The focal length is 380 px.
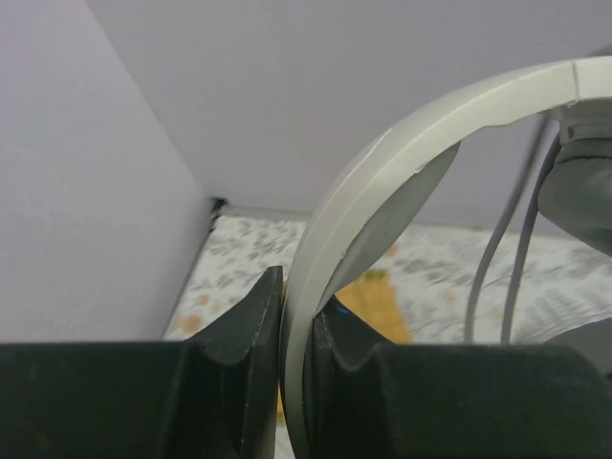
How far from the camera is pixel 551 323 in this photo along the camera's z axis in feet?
1.41

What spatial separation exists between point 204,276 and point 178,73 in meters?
0.28

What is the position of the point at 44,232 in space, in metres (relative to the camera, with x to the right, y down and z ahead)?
(-0.258, 0.000, 0.377)

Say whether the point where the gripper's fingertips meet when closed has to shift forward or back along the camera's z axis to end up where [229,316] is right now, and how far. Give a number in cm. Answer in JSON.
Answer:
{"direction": "back", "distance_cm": 5.4}

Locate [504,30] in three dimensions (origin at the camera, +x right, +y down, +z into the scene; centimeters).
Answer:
(18.0, -17.8, 32.4)

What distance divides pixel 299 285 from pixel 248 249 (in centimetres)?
48.5

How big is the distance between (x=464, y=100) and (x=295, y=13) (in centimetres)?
32.8

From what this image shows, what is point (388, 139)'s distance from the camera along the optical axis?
99 mm

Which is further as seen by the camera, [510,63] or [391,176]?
[510,63]

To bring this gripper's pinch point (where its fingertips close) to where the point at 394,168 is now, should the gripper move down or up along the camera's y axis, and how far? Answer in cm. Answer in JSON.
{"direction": "up", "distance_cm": 3.4}

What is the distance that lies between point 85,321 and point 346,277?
16.93 inches

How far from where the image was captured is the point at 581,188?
0.11m

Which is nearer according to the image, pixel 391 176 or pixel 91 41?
pixel 391 176

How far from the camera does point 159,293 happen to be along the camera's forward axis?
21.86 inches

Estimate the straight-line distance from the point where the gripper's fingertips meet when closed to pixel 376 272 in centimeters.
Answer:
34.4

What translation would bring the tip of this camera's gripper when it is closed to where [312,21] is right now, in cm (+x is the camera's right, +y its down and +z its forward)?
(1.5, -22.4, 21.3)

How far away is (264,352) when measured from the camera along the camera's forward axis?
0.07 metres

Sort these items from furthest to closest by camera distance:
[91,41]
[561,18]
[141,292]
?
[141,292]
[91,41]
[561,18]

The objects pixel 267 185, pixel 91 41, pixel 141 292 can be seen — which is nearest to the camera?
pixel 91 41

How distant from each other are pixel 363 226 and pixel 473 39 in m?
0.33

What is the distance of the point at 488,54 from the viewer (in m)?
0.34

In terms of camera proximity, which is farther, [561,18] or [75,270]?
[75,270]

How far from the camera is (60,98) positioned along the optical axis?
381mm

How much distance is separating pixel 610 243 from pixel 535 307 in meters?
0.38

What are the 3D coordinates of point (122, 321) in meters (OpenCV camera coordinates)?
(-0.231, 0.117, 0.490)

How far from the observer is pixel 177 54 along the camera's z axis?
430 mm

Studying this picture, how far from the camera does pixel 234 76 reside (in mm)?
437
